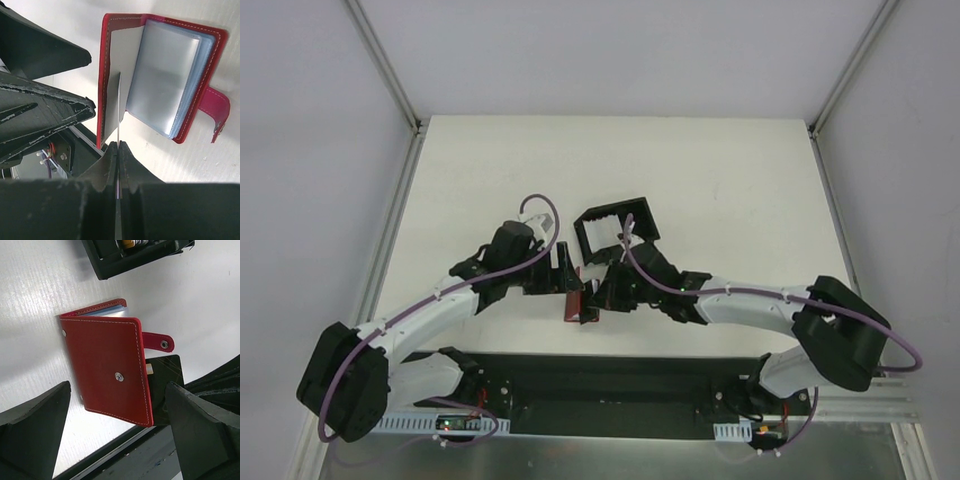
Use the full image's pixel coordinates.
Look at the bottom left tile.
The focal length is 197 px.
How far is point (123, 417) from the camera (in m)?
0.19
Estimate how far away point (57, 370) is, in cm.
19.5
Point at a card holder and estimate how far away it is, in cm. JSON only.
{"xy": [107, 370], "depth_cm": 17.3}
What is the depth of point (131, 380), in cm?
16.2
